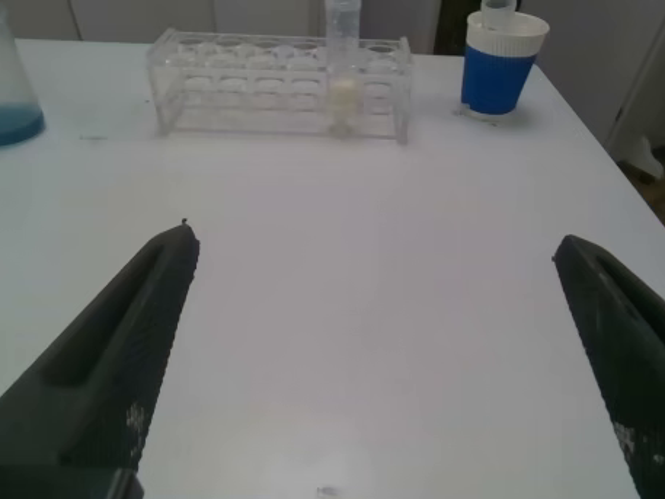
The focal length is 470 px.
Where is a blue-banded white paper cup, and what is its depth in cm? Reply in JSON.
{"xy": [504, 48], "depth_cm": 44.2}
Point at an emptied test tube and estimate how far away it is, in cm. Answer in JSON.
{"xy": [338, 29], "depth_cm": 41.0}
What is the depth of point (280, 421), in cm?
24.1
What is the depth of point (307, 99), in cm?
46.5
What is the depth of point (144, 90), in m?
0.525
